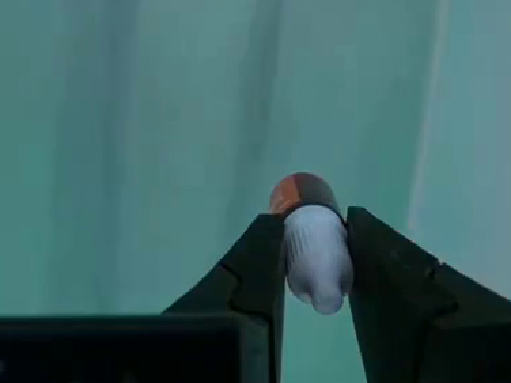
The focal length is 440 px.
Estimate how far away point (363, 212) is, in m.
0.101
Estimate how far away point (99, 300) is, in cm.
15.9
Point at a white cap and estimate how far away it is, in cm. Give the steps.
Location: (315, 234)
Endpoints: (314, 205), (323, 313)
Span in pixels = √((323 - 314)² + (313 - 205)²) = 108 px
True span ≈ 2.3 cm
Distance from the camera = focal length × true span / span in pixels = 440 × 2.3 / 108 = 9.4 cm
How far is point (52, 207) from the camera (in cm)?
14.8
